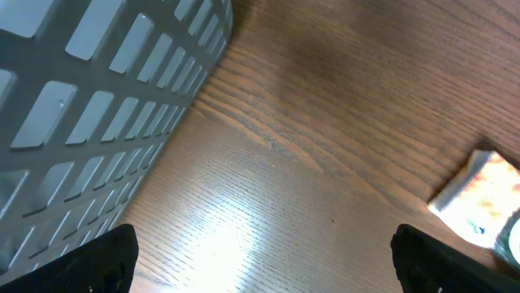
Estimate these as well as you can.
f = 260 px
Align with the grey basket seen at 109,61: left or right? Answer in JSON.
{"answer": "left"}
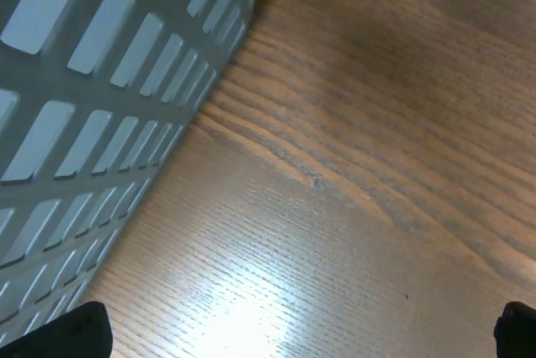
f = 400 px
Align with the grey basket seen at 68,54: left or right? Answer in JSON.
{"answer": "left"}
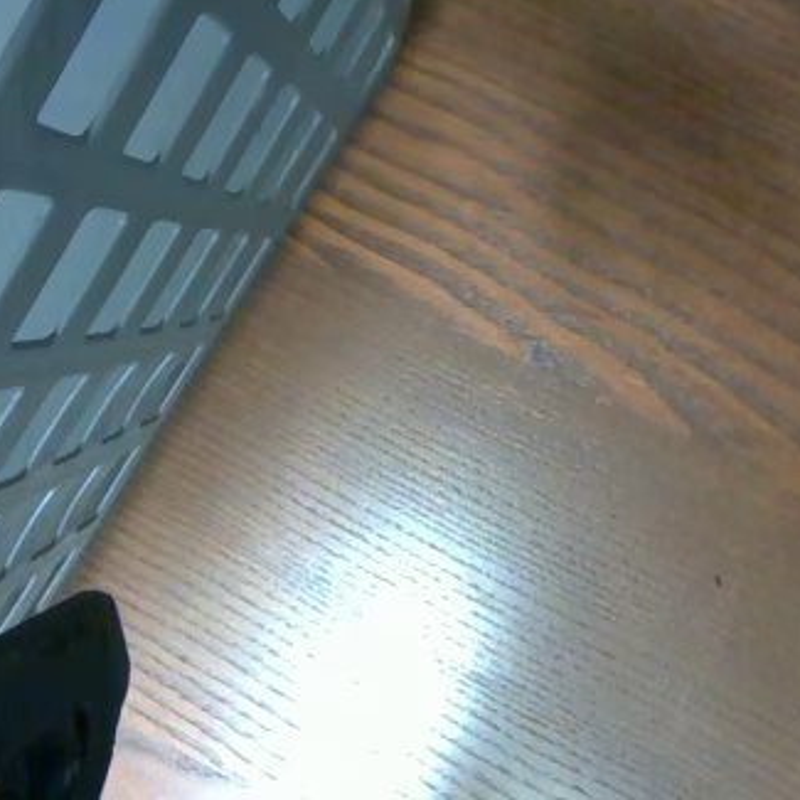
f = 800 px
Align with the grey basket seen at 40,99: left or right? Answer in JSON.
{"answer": "left"}
